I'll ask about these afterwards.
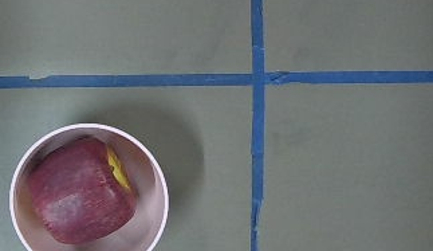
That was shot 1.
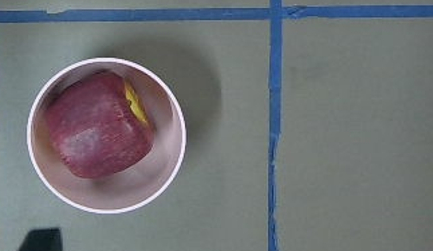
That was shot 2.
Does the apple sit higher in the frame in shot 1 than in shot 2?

no

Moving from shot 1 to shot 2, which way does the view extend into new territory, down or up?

down

